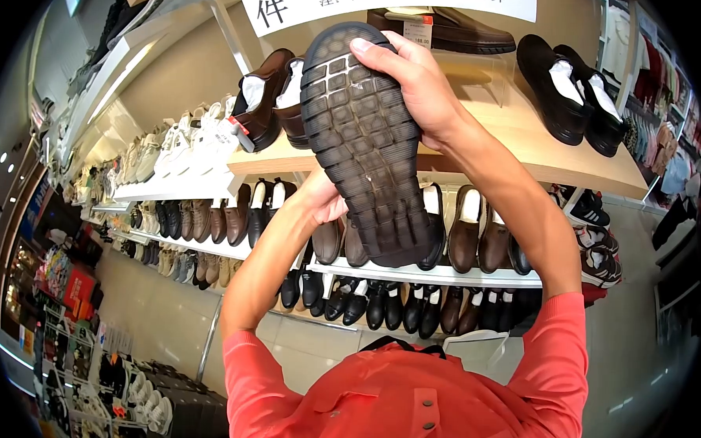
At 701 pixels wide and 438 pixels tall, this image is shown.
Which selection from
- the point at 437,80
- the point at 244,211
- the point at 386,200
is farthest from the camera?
the point at 244,211

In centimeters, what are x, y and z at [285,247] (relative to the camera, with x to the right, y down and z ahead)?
(-8.3, 3.7, 29.9)

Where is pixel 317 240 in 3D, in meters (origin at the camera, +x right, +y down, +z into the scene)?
(-0.109, 0.070, 0.787)

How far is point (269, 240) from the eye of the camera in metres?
0.297

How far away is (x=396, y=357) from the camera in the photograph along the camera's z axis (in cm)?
39.1

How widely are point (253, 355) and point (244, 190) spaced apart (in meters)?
0.834

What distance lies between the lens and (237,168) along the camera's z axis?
0.426 m

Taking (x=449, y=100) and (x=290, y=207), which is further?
(x=290, y=207)

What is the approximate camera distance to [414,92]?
6.10 inches

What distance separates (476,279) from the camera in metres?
0.659

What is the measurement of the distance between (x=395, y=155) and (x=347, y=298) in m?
1.140

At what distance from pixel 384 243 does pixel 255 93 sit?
0.372 m

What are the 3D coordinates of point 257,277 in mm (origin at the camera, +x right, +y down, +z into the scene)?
(-125, 77, 299)

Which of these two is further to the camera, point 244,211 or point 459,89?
point 244,211

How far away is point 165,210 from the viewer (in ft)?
3.309

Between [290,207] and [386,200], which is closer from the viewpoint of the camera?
[386,200]

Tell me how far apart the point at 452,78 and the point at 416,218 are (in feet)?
1.284

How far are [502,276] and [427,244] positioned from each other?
582 millimetres

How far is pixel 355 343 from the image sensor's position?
60.65 inches

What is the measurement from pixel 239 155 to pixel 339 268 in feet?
1.611

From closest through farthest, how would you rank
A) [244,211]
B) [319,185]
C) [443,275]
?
[319,185] < [443,275] < [244,211]

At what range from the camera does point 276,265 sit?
30.4 cm

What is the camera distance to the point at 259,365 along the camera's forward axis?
246 millimetres
